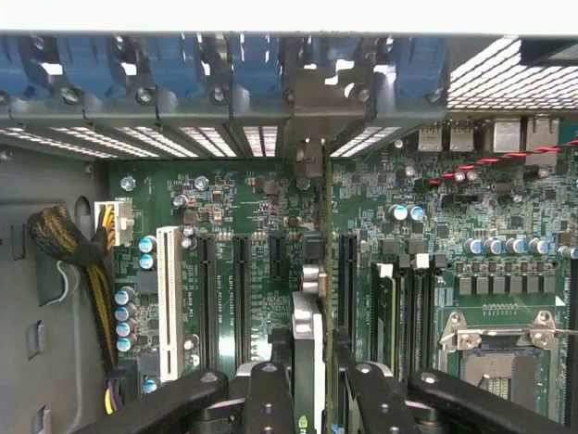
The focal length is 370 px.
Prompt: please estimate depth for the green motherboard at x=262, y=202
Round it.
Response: Close to 8 in.

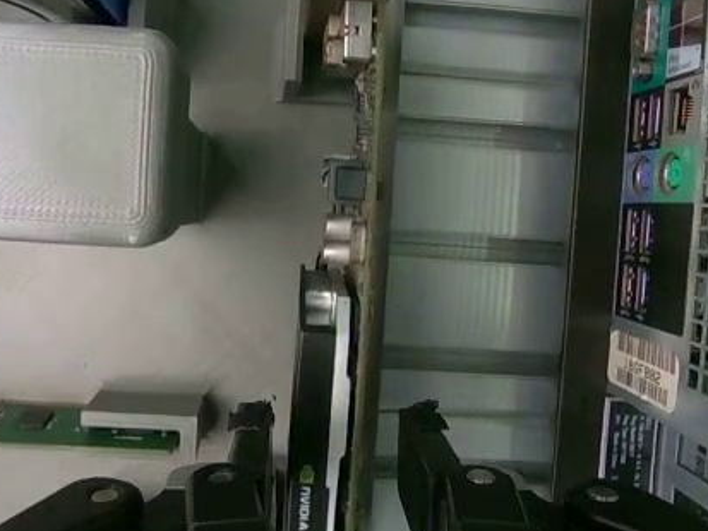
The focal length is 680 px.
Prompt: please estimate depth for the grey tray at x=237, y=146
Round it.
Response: Close to 9 in.

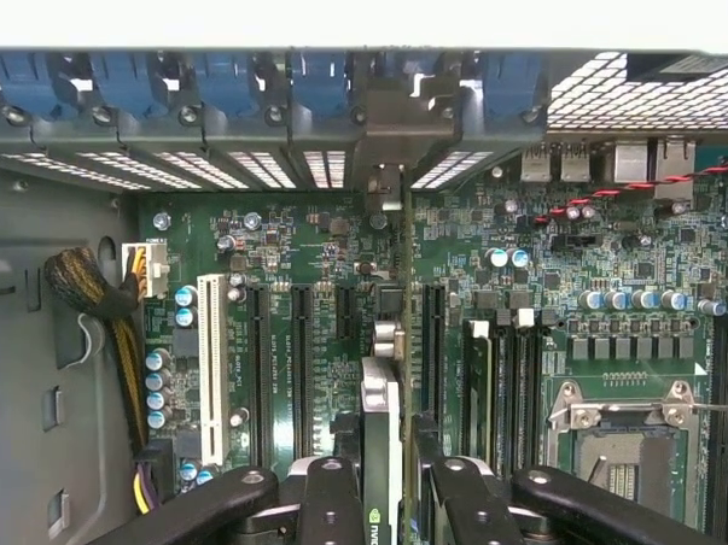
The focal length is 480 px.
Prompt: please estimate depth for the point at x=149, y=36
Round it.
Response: Close to 3 in.

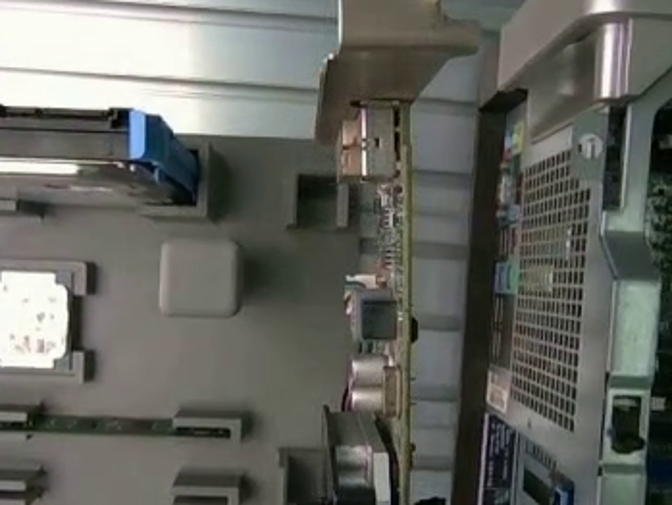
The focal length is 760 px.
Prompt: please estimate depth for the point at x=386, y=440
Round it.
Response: Close to 6 in.

